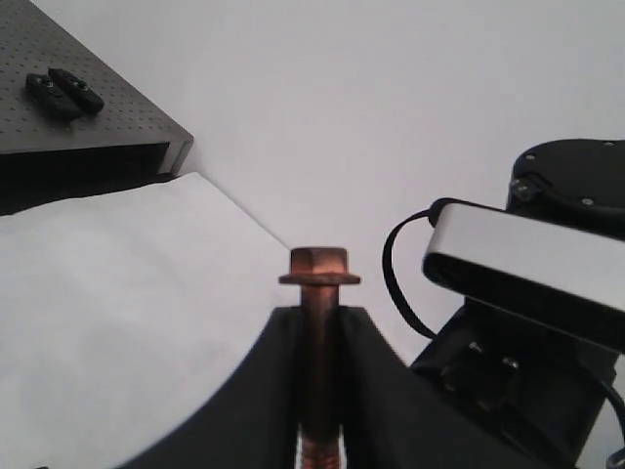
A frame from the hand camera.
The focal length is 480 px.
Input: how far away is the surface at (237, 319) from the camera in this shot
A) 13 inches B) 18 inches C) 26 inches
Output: C
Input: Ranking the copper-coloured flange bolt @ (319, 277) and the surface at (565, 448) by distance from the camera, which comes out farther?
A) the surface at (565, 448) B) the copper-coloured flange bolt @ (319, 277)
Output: A
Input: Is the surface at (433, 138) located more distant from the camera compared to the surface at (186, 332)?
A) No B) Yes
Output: B
